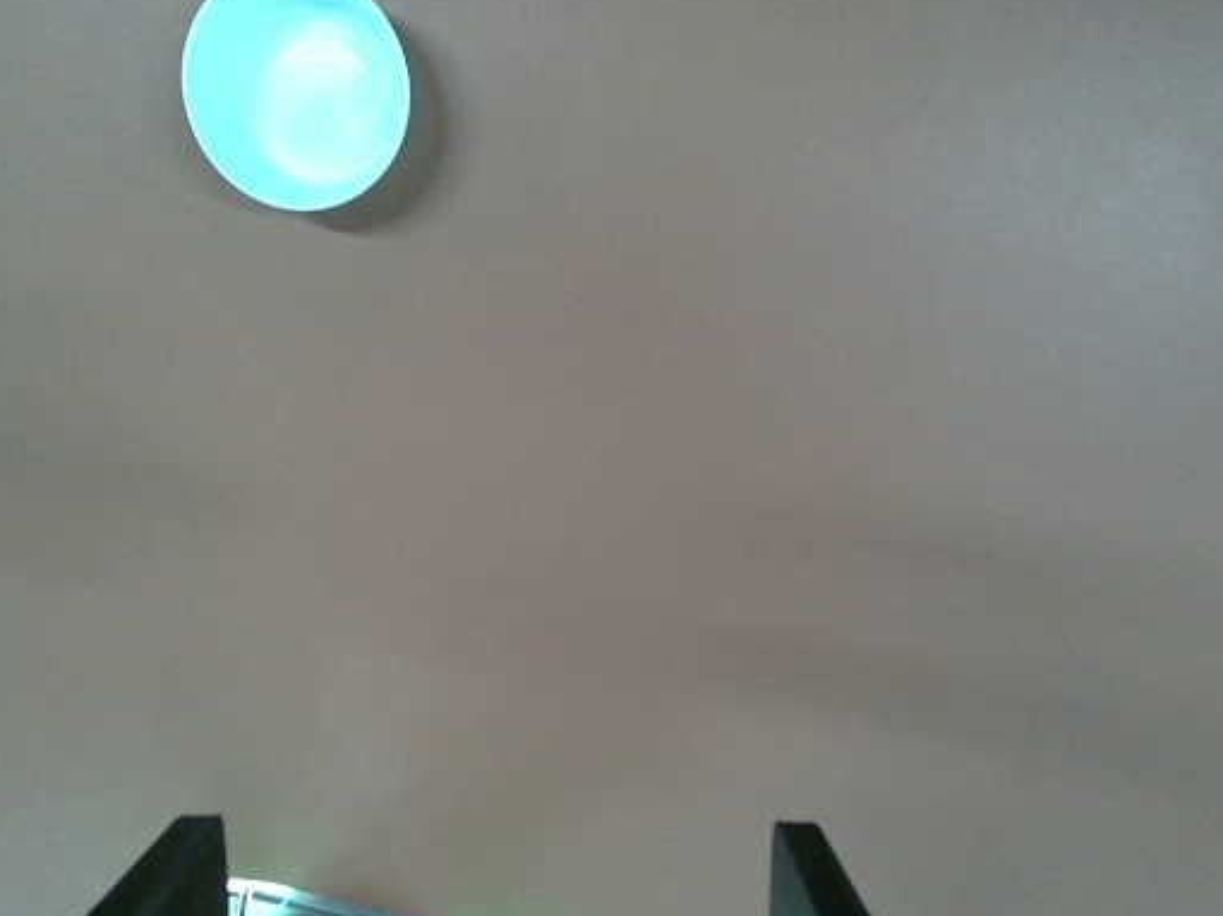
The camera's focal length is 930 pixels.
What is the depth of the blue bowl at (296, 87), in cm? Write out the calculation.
Real size ≈ 12.1 cm
Opposite edges: (216, 167), (377, 6)
Size in the image = sqrt((377 - 216)^2 + (167 - 6)^2) = 228 px
Distance = focal length * real size / size in the image = 930 * 12.1 / 228 = 49.4 cm
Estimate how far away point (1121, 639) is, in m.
0.605
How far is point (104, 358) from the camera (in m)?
0.572
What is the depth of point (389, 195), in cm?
53.6
